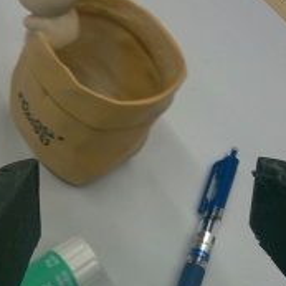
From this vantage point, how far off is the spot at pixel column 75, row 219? Looks like 193 mm.
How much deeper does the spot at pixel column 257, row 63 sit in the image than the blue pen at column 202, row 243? Looks like 133 mm.
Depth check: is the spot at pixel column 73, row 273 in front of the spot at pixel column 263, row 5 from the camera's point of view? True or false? True.
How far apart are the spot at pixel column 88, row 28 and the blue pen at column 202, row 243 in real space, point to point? They're about 136 mm apart.
